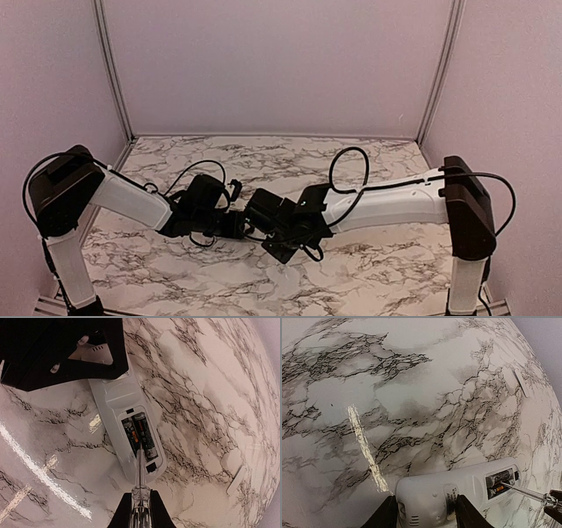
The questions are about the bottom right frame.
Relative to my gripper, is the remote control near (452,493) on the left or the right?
right
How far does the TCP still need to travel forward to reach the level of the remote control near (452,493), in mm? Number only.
5
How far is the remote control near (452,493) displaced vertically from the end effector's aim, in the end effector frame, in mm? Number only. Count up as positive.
3
